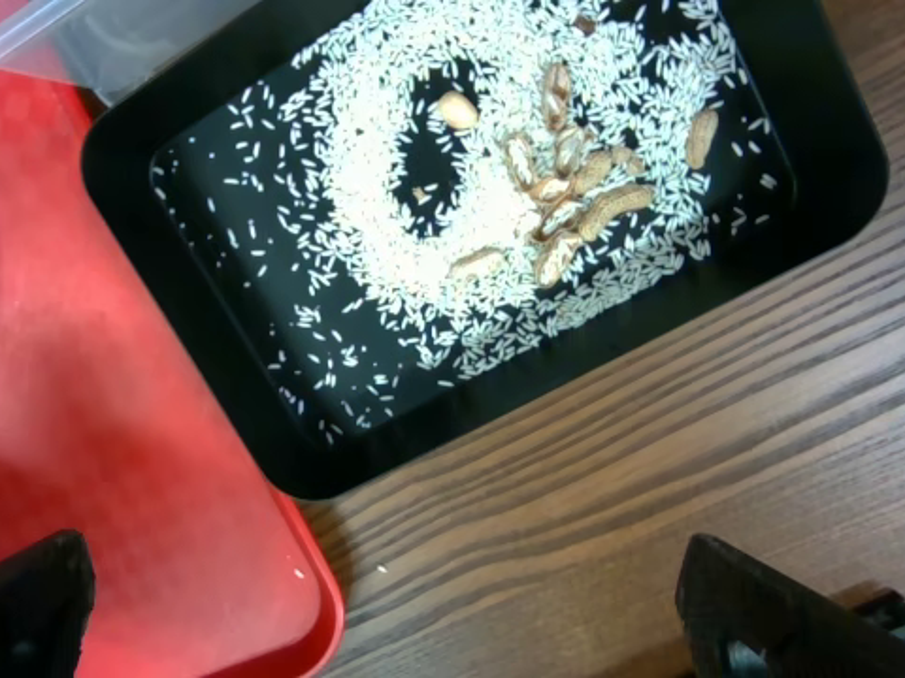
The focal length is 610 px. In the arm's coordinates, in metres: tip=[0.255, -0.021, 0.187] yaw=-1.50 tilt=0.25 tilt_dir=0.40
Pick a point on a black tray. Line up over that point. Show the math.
Black tray: at (832, 153)
Where the gripper would land: (422, 334)
Gap right in the picture ≈ 0.159 m
Gap up in the picture ≈ 0.079 m
Picture right, in the arm's axes = (cos(yaw), sin(yaw)) = (cos(-1.50), sin(-1.50)) = (0.071, -0.997)
Picture up, in the arm's axes = (-sin(yaw), cos(yaw)) = (0.997, 0.071)
Move = gap right × picture right + gap up × picture up = 0.159 × (0.071, -0.997) + 0.079 × (0.997, 0.071) = (0.090, -0.153) m
New position = tip + move = (0.255, -0.021) + (0.090, -0.153) = (0.345, -0.174) m
Distance to move = √(0.090² + (-0.153)²) = 0.178 m
Already lined up (within 0.02 m)? 0.178 ≥ 0.02, so no
